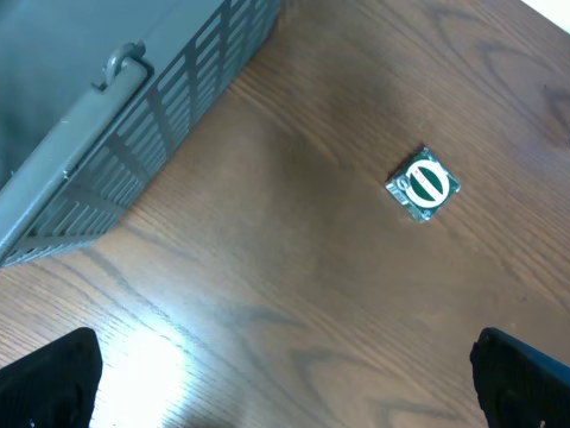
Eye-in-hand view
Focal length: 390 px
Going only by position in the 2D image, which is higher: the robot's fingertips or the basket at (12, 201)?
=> the basket at (12, 201)
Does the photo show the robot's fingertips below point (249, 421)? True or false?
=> false
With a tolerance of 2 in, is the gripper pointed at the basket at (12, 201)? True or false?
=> false
